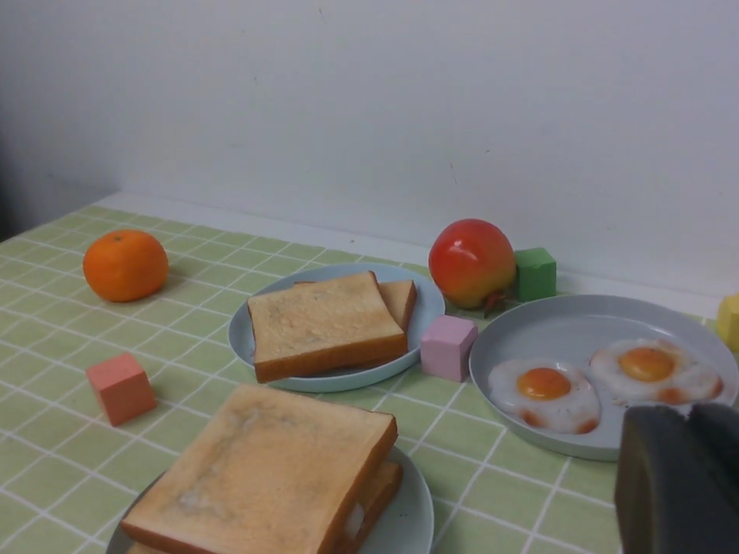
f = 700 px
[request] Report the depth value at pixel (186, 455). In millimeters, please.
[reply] 419 mm.
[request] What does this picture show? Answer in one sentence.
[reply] A green checked surface holds two plates of stacked toasted bread, a gray dish with two fried eggs, an orange fruit, a red and yellow fruit, and several colored blocks.
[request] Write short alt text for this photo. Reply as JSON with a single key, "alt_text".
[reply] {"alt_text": "Toasted bread, fried eggs, fruit and colored blocks on a green checked tabletop"}
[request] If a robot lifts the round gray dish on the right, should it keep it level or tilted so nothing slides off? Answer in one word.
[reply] Level
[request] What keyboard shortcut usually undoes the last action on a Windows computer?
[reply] Ctrl+Z
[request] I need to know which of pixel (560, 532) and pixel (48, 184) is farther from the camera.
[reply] Pixel (48, 184).
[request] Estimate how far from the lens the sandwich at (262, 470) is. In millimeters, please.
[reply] 400 mm.
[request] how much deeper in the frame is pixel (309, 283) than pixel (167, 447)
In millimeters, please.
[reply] 140 mm.
